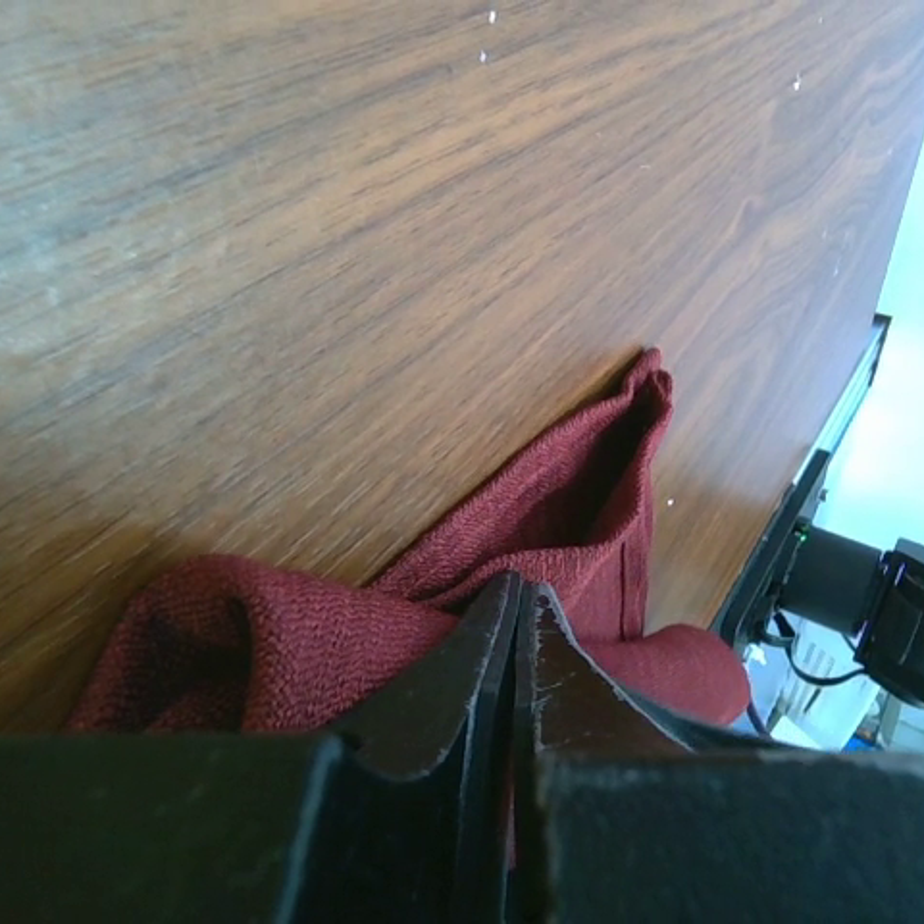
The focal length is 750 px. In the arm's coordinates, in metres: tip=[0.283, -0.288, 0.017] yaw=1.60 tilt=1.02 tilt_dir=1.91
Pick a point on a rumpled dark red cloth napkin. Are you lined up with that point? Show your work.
Rumpled dark red cloth napkin: pixel (509, 551)
Going straight down, the gripper lands at: (481, 574)
Gap right in the picture ~ 0.009 m
Gap up in the picture ~ 0.000 m
Picture right, in the arm's axes = (cos(yaw), sin(yaw)) = (cos(1.60), sin(1.60)) = (-0.029, 1.000)
Picture up, in the arm's axes = (-sin(yaw), cos(yaw)) = (-1.000, -0.029)
Move = gap right * picture right + gap up * picture up = 0.009 * (-0.029, 1.000) + 0.000 * (-1.000, -0.029) = (0.000, 0.009) m
Goal = tip + move = (0.283, -0.288) + (0.000, 0.009) = (0.283, -0.279) m
Distance to move = sqrt(0.000**2 + 0.009**2) = 0.009 m
Lined up (within 0.02 m)? 0.009 < 0.02, so yes
